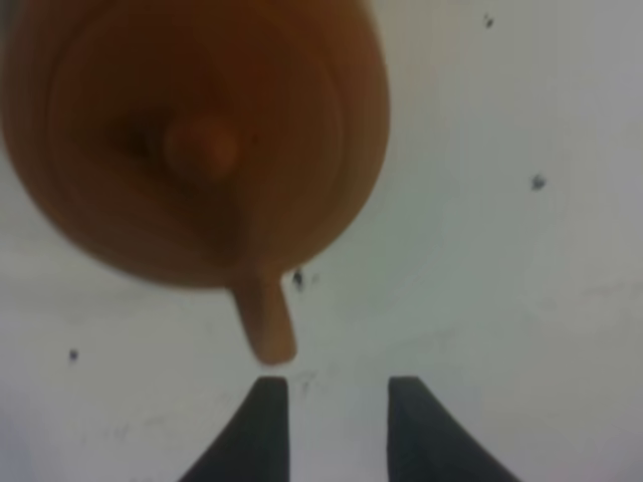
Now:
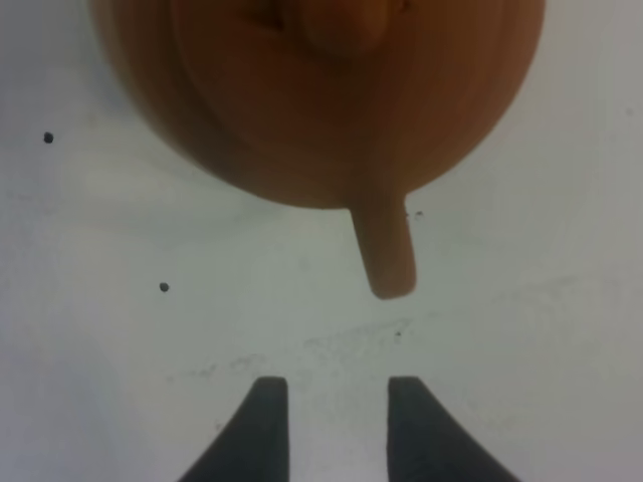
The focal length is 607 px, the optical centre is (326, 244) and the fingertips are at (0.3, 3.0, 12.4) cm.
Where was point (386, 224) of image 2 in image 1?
[261, 304]
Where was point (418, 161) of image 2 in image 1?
[285, 250]
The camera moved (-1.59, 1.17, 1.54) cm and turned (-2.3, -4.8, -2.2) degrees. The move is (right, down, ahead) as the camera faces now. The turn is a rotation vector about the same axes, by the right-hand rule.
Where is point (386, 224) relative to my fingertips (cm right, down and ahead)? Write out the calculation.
Same point in image 1: (261, 304)
Lens distortion: small
Corrected for the turn = (261, 304) rotated by (2.3, 4.8, 2.2) degrees = (310, 278)
Shift in x = 310 - 386 = -76 px
Pixels from centre = 310 - 326 = -16 px
Depth = (focal length × move right - pixels from centre × move ahead) / shift = (607 × (-1.59) - (-16) × 1.54) / (-76) = (-965.13 - (-24.64)) / (-76) = -940.49 / (-76) = 12.4 cm
Right of the camera = (x - centre x) × depth / focal length = (386 - 326) × 12.4 / 607 = 1.2 cm
Down from the camera = (y - centre y) × depth / focal length = (224 - 244) × 12.4 / 607 = -0.4 cm
Offset = (right, down, depth) - fingertips = (1.2, -0.4, 12.4) - (0.3, 3.0, 12.4) = (0.9, -3.4, 0.0) cm
Between the fingers? no
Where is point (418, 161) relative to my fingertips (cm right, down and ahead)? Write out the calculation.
Same point in image 1: (285, 250)
Lens distortion: small
Corrected for the turn = (285, 250) rotated by (2.3, 4.8, 2.2) degrees = (336, 225)
Shift in x = 336 - 418 = -82 px
Pixels from centre = 336 - 326 = 10 px
Depth = (focal length × move right - pixels from centre × move ahead) / shift = (607 × (-1.59) - 10 × 1.54) / (-82) = (-965.13 - 15.4) / (-82) = -980.53 / (-82) = 12.0 cm
Right of the camera = (x - centre x) × depth / focal length = (418 - 326) × 12.0 / 607 = 1.8 cm
Down from the camera = (y - centre y) × depth / focal length = (161 - 244) × 12.0 / 607 = -1.6 cm
Offset = (right, down, depth) - fingertips = (1.8, -1.6, 12.0) - (0.3, 3.0, 12.4) = (1.5, -4.6, -0.4) cm
Between the fingers? no
